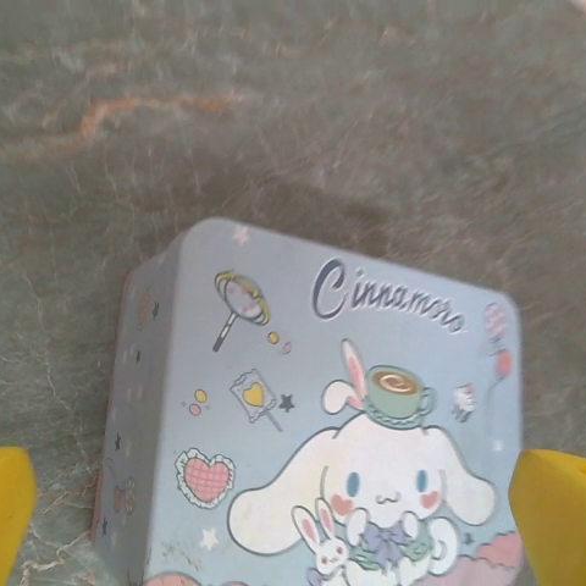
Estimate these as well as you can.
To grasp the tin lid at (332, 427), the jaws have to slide right.
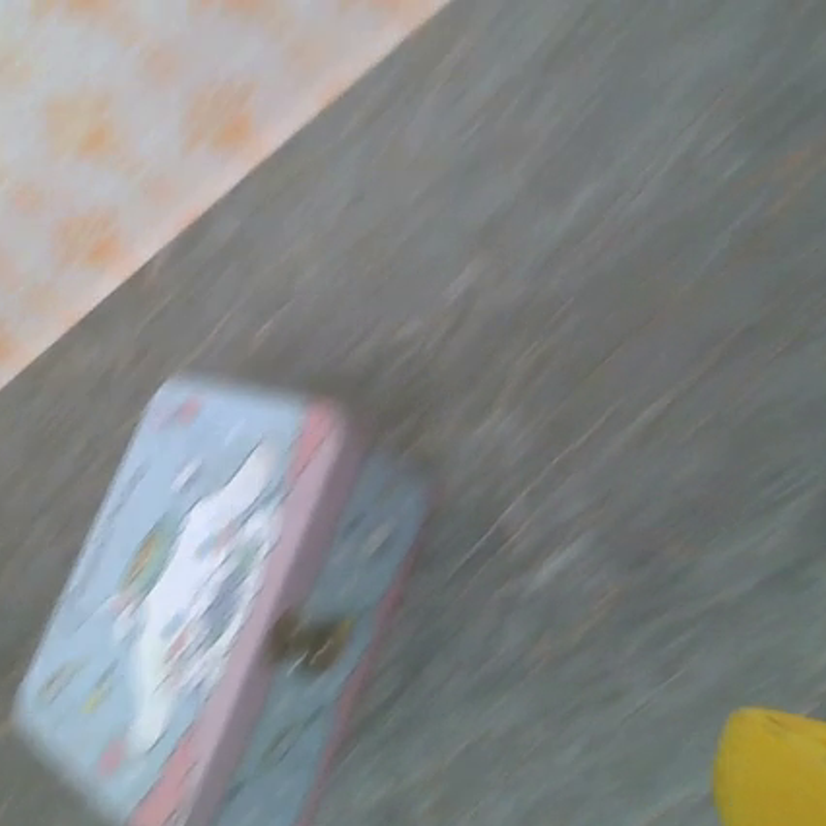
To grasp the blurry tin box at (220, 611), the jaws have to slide left.
